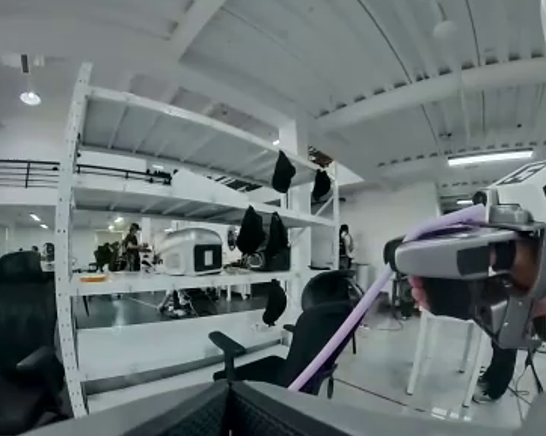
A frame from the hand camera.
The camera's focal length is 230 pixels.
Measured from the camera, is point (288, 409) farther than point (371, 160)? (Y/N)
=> N.
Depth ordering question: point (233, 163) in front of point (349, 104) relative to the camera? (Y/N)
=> Y.
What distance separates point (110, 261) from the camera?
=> 3.87 m, roughly.
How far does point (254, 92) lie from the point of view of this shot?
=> It's roughly 2.16 m from the lens.
